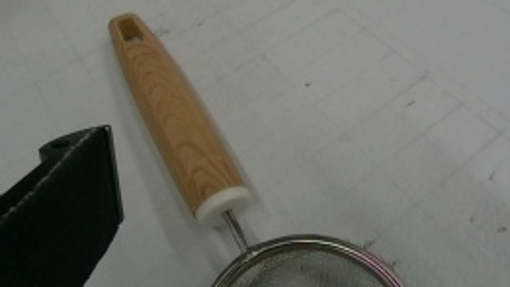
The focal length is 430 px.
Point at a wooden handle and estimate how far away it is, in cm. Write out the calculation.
Location: (174, 118)
Edges: (148, 127), (200, 100)
Size in pixels = √((200 - 148)² + (127 - 100)²) = 59 px
Actual size ≈ 2.3 cm
Depth = focal length × actual size / size in pixels = 430 × 2.3 / 59 = 16.8 cm
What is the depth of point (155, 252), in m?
0.150
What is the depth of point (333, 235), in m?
0.148
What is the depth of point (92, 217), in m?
0.079
